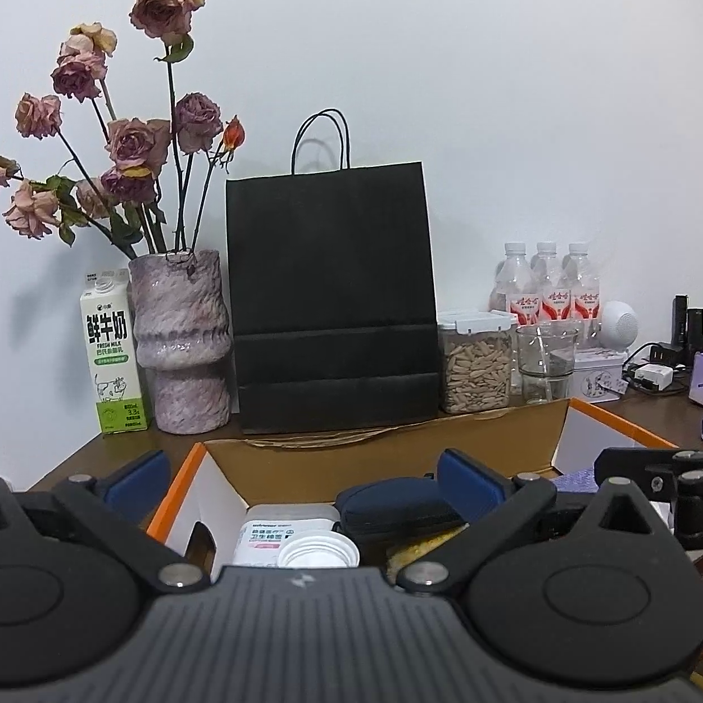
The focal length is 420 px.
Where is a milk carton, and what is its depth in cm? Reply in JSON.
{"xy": [114, 354], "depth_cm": 55.8}
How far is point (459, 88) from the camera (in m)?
0.561
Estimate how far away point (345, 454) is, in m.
0.331
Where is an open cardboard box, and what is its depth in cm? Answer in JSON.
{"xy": [381, 458], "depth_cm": 33.2}
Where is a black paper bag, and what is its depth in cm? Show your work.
Position in the image: (334, 304)
Edge pixels: (229, 285), (431, 270)
Span in pixels = sqrt((431 - 229)^2 + (285 - 270)^2) = 203 px
Actual span ≈ 25.4 cm
Depth = focal length * actual span / span in pixels = 420 * 25.4 / 203 = 52.6 cm
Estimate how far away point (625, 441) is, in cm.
25.0
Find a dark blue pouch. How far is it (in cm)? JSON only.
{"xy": [387, 503], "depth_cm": 20.9}
